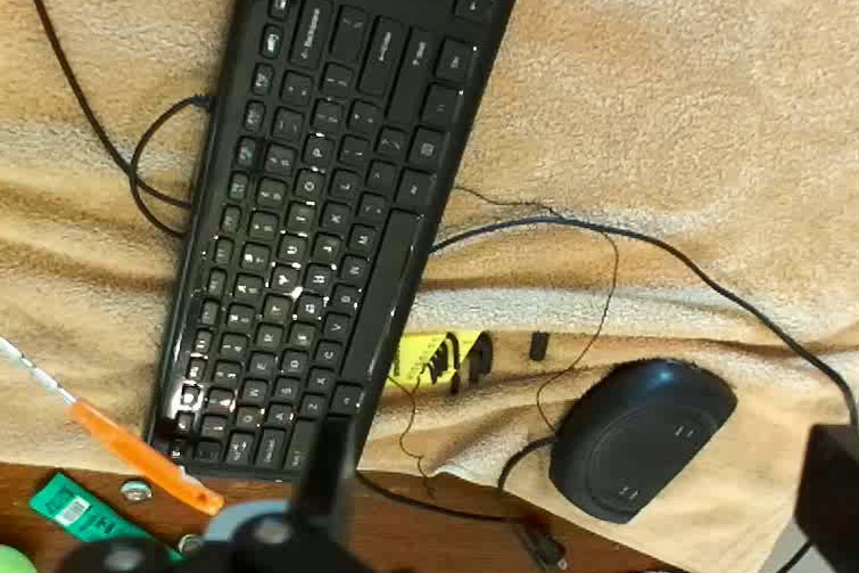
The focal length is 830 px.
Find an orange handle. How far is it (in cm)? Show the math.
Position in the image: (123, 443)
Endpoints: (71, 406), (218, 512)
Size in the image = sqrt((218 - 71)**2 + (512 - 406)**2) = 181 px
True size ~ 10.4 cm
Depth = focal length * true size / size in the image = 830 * 10.4 / 181 = 47.7 cm
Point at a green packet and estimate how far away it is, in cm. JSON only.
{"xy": [63, 504], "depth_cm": 56.8}
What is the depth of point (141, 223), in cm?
47.9
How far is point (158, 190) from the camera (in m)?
0.464
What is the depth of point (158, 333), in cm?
49.8
